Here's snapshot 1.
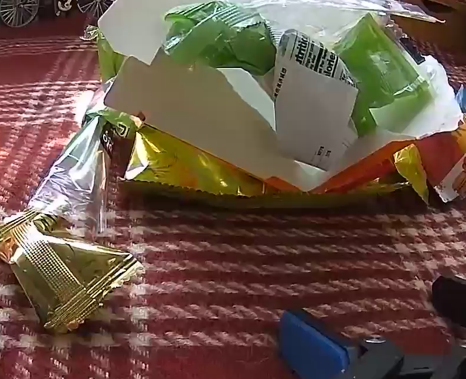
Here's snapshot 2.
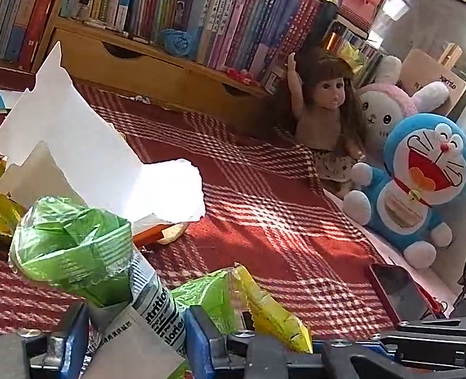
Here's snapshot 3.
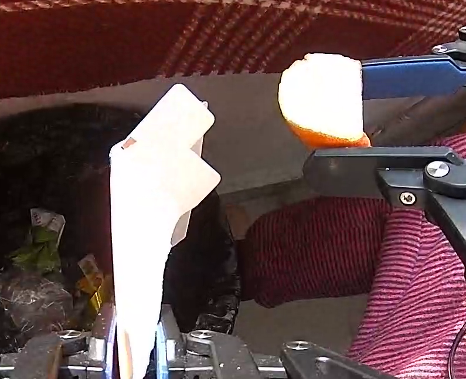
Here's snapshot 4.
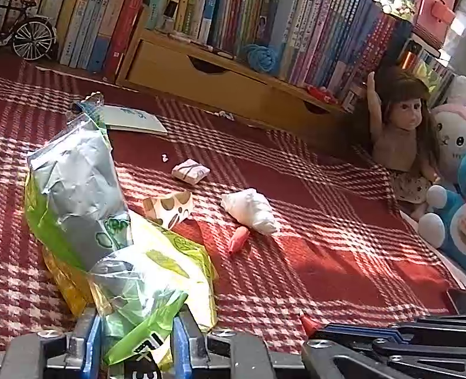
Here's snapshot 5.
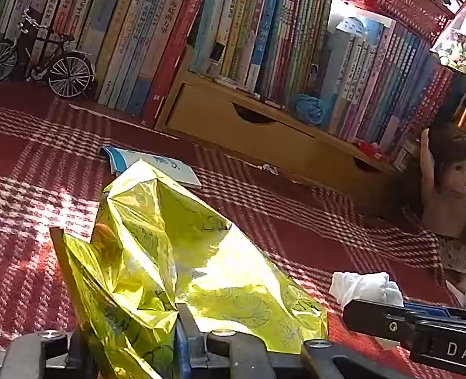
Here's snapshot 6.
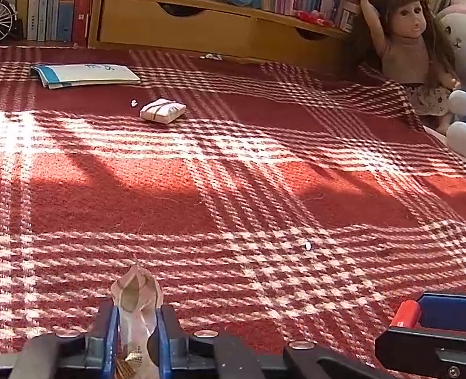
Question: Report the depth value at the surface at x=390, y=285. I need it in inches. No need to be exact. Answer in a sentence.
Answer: The distance from the camera to the surface at x=390, y=285 comes out to 11 inches.

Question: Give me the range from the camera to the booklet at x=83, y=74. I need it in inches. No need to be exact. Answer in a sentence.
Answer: The booklet at x=83, y=74 is at a depth of 17 inches.

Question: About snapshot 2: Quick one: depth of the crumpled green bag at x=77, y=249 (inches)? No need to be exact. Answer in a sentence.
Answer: Looking through the camera, the crumpled green bag at x=77, y=249 is about 4 inches away.

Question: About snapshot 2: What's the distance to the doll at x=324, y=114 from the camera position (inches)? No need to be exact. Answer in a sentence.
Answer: The camera is separated from the doll at x=324, y=114 by 31 inches.

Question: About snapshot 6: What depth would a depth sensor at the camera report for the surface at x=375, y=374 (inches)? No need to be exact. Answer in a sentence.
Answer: The picture puts the surface at x=375, y=374 at a depth of 3 inches.

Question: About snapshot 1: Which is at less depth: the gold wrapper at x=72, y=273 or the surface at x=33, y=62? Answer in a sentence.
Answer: Of the gold wrapper at x=72, y=273 and the surface at x=33, y=62, the shallower in depth is the gold wrapper at x=72, y=273.

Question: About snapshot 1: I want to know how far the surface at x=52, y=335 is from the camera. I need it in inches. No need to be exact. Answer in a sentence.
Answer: Relative to the camera, the surface at x=52, y=335 sits at a depth of 5 inches.

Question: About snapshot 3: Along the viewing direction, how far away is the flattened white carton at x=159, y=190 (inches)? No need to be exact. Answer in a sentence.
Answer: The range from the camera to the flattened white carton at x=159, y=190 is 6 inches.

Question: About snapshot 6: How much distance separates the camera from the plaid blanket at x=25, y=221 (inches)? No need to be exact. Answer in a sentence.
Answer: The depth of the plaid blanket at x=25, y=221 is 9 inches.

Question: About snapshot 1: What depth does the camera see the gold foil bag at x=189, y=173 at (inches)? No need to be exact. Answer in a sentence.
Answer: From where the picture was taken, the gold foil bag at x=189, y=173 is about 8 inches away.

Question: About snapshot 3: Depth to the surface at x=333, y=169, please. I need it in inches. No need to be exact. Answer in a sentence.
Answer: The surface at x=333, y=169 has a depth from the camera of 6 inches.

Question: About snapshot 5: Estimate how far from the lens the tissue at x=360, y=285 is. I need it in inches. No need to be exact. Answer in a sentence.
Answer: The tissue at x=360, y=285 has a depth from the camera of 10 inches.

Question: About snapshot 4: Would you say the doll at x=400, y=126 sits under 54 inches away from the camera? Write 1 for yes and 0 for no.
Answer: 1

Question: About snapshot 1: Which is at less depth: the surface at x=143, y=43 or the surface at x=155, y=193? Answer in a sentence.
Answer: Checking the surface at x=143, y=43 against the surface at x=155, y=193, the one with less depth is the surface at x=143, y=43.

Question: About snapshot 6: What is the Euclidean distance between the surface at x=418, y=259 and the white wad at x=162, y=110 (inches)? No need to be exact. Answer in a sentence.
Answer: The surface at x=418, y=259 and the white wad at x=162, y=110 sit about 10 inches from each other.

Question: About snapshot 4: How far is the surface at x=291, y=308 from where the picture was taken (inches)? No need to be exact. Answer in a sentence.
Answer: The camera depth at the surface at x=291, y=308 is 14 inches.

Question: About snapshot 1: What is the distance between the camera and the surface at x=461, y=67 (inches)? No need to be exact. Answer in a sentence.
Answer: Looking through the camera, the surface at x=461, y=67 is about 21 inches away.

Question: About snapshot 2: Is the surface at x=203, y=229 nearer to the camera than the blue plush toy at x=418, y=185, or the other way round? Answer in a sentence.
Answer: From the camera's viewpoint, the closer of the blue plush toy at x=418, y=185 and the surface at x=203, y=229 is the surface at x=203, y=229.

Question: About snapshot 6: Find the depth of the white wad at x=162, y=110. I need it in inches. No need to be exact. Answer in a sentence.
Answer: The white wad at x=162, y=110 sits 15 inches from the camera.

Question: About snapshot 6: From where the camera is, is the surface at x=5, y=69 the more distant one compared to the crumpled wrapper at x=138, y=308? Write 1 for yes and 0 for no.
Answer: 1

